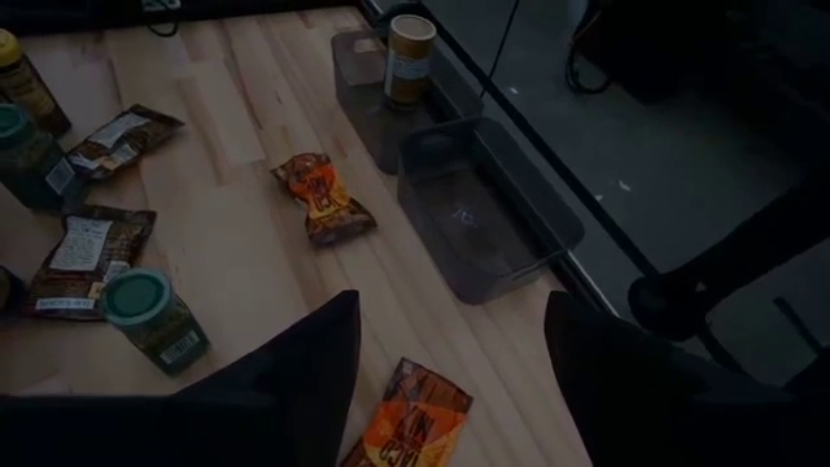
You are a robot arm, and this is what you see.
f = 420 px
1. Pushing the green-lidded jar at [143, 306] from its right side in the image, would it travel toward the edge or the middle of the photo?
The edge
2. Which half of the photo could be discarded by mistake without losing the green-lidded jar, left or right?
Right
